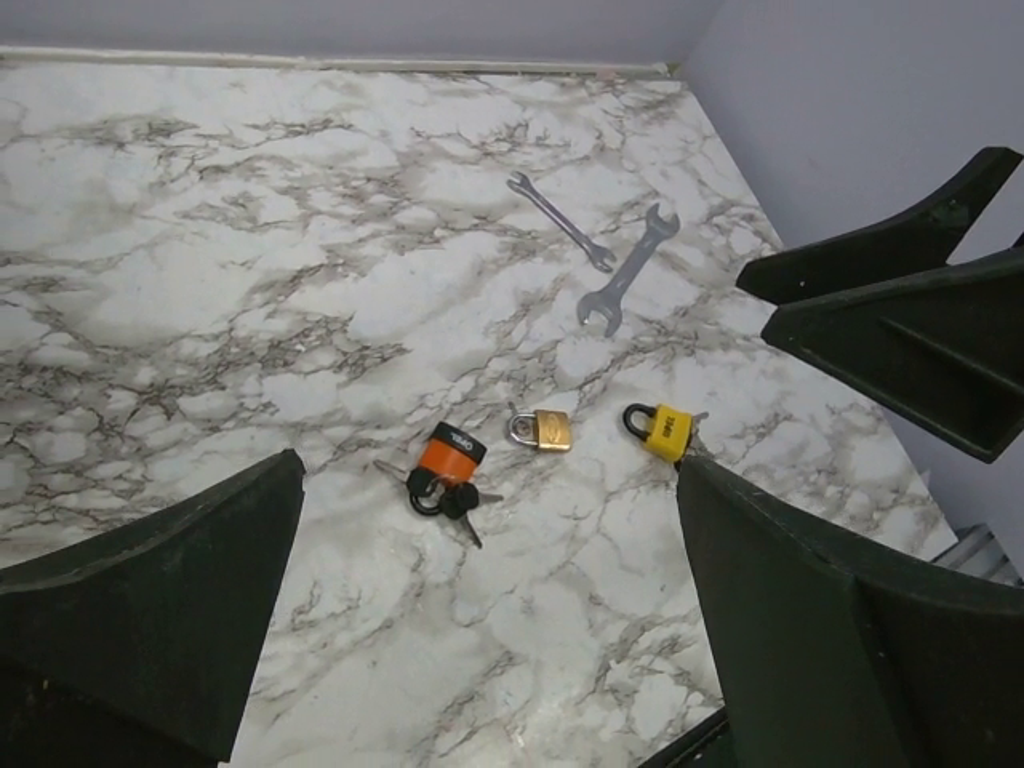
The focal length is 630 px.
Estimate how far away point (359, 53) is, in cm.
66.8
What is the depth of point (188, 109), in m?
0.560
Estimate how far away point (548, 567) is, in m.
0.515
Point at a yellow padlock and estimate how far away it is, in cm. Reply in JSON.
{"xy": [666, 439], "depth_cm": 58.6}
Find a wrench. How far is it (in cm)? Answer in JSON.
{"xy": [520, 184], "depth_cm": 68.5}
